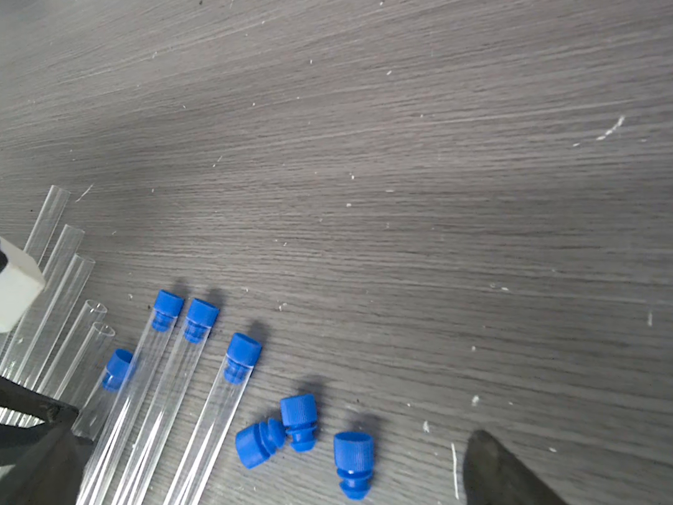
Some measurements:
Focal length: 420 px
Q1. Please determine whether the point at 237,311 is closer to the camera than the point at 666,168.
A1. No.

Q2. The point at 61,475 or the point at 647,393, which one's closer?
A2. The point at 61,475.

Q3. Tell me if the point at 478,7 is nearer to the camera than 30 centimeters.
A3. Yes.

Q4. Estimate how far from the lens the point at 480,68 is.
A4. 20.5 centimeters.

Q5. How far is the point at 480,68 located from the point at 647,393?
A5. 13.8 centimeters.

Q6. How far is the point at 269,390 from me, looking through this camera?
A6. 21.3 centimeters.

